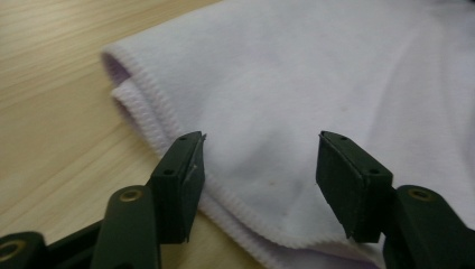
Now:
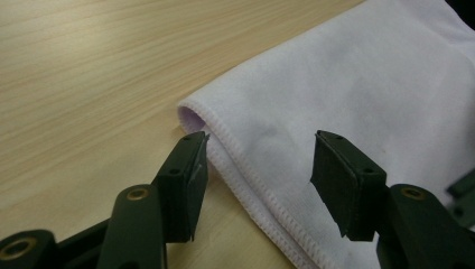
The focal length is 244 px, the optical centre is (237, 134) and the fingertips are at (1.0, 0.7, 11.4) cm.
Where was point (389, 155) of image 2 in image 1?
[349, 113]
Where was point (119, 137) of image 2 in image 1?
[45, 96]
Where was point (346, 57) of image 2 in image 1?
[309, 14]
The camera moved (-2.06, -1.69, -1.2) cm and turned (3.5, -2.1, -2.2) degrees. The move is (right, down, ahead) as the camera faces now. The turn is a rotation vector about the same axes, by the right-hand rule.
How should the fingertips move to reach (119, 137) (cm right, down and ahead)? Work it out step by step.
In image 1: (45, 96)
Lens distortion: small
Corrected for the turn = (45, 96) rotated by (-3.5, 2.1, 2.2) degrees = (62, 105)
Parallax in x = 62 − 119 = -57 px
Pixels from centre = 62 − 237 = -175 px
Depth = (focal length × move right − pixels from centre × move ahead) ÷ parallax = (244 × (-2.06) − (-175) × (-1.2)) ÷ (-57) = (-502.64 − 210) ÷ (-57) = -712.64 ÷ (-57) = 12.5 cm
Right of the camera = (x − centre x) × depth ÷ focal length = (119 − 237) × 12.5 ÷ 244 = -6.0 cm
Down from the camera = (y − centre y) × depth ÷ focal length = (137 − 134) × 12.5 ÷ 244 = 0.2 cm
From the fingertips = (right, down, depth) − fingertips = (-6.0, 0.2, 12.5) − (1.0, 0.7, 11.4) = (-7.0, -0.5, 1.1) cm
Would the fingertips close on that exact spot? no
